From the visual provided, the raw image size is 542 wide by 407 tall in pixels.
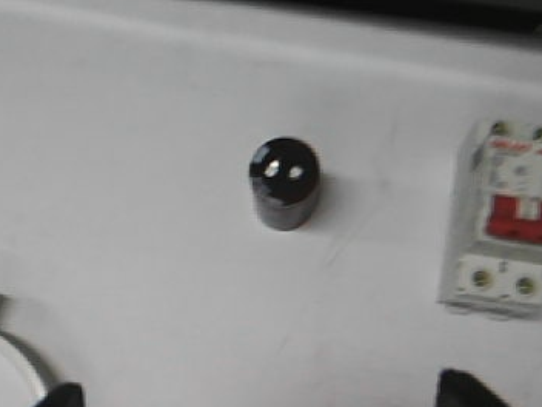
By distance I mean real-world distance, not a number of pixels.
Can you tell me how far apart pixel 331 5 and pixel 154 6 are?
8.9 cm

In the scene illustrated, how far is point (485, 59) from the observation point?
0.376 meters

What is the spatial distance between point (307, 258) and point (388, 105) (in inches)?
3.34

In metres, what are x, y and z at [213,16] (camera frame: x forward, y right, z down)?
(0.386, -0.029, -0.094)

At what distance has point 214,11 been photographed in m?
0.386

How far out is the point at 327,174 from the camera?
0.362 meters

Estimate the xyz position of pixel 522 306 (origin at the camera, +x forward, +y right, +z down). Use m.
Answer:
(0.311, 0.102, 0.042)

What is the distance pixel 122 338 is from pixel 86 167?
85mm

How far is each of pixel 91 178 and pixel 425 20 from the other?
0.592ft

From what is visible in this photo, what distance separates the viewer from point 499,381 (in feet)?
1.103

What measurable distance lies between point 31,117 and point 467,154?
20.8 cm

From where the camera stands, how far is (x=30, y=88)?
1.240 feet

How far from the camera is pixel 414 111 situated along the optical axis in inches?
14.54

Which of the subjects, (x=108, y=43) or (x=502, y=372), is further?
(x=108, y=43)

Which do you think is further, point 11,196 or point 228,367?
point 11,196

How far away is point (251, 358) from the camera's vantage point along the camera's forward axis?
1.116 ft

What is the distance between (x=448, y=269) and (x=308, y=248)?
6.4cm

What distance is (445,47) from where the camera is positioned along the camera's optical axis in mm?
377

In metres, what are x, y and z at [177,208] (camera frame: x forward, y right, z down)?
(0.360, -0.044, 0.003)

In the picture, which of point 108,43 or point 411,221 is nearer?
point 411,221

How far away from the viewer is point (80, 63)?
0.381 meters
